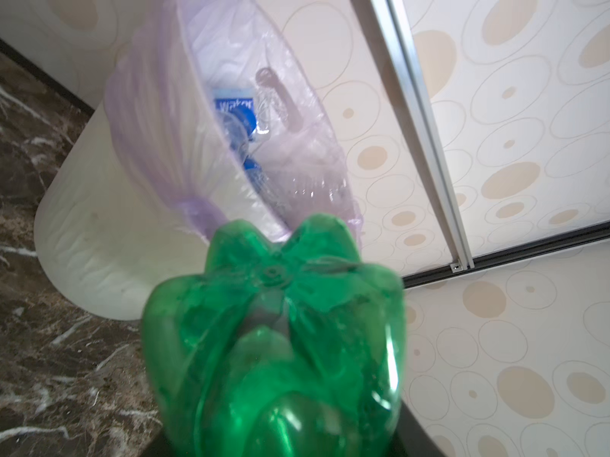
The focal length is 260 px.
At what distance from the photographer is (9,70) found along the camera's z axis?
0.298m

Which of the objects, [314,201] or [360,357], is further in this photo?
[314,201]

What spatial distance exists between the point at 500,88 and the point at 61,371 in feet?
2.250

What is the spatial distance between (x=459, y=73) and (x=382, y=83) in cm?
11.2

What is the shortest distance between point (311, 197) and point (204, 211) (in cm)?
23.7

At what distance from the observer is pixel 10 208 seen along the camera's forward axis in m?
0.260

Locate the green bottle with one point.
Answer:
[274, 336]

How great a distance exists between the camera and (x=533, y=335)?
70.3cm

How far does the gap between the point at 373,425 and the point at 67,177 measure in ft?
0.950

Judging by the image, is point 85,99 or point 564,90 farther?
point 564,90

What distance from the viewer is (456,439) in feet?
2.256

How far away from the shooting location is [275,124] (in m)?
0.366

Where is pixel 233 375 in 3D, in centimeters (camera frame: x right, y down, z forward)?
(-1.7, 3.2, 5.9)

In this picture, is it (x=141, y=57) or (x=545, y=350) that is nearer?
(x=141, y=57)

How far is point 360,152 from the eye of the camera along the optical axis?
0.514 metres

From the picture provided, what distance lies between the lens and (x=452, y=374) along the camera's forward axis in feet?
2.469

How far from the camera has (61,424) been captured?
243 millimetres

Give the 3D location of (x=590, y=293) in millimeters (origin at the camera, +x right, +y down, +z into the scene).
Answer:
(710, 152, 687)
